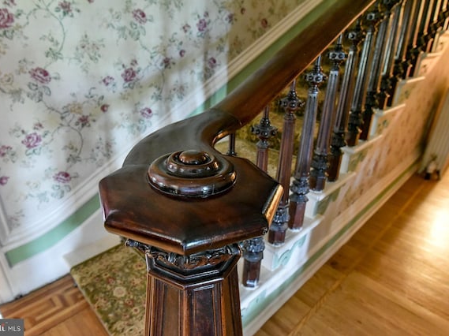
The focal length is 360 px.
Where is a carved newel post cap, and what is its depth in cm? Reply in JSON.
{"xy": [188, 193], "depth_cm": 49.9}
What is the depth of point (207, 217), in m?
0.478
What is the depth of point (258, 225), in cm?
49.1
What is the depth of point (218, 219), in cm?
47.8
